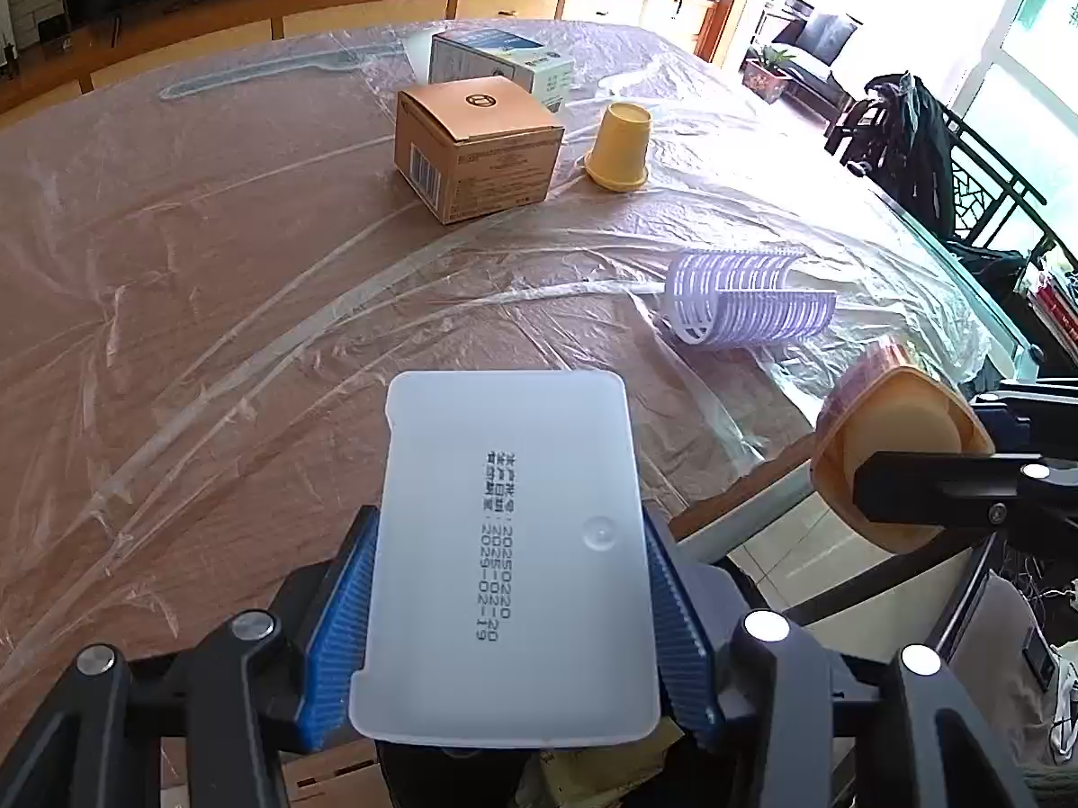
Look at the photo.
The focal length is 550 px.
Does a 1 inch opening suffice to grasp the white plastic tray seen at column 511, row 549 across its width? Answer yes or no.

No.

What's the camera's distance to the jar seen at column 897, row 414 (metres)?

About 0.106 metres.

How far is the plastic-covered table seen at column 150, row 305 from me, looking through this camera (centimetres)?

About 19.1 centimetres.

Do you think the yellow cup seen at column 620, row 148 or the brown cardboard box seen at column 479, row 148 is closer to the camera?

The brown cardboard box.

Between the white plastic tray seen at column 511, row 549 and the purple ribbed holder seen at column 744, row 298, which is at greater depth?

The purple ribbed holder.

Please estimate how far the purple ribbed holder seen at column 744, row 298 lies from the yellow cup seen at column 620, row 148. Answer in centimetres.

About 11.7 centimetres.

